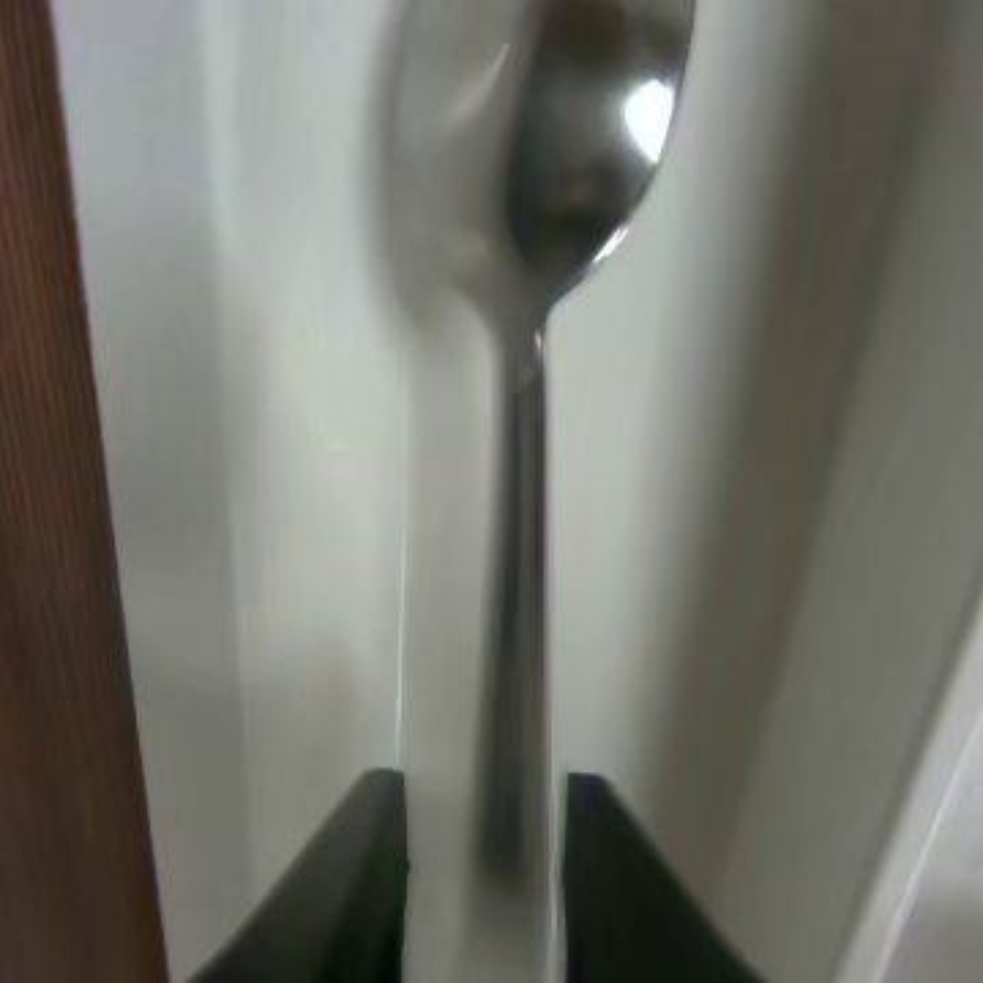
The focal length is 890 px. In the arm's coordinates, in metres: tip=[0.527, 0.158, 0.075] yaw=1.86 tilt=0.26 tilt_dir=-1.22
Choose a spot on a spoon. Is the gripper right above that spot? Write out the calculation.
Spoon: at (585, 126)
Where the gripper would land: (581, 509)
Gap right in the image ≈ -0.001 m
Gap up in the image ≈ 0.065 m
Image right, in the arm's axes = (cos(yaw), sin(yaw)) = (cos(1.86), sin(1.86)) = (-0.285, 0.958)
Image up, in the arm's axes = (-sin(yaw), cos(yaw)) = (-0.958, -0.285)
Move = gap right × image right + gap up × image up = -0.001 × (-0.285, 0.958) + 0.065 × (-0.958, -0.285) = (-0.062, -0.019) m
Target = tip + move = (0.527, 0.158) + (-0.062, -0.019) = (0.465, 0.139) m
Distance to move = √((-0.062)² + (-0.019)²) = 0.065 m
Lined up (within 0.02 m)? 0.065 ≥ 0.02, so no
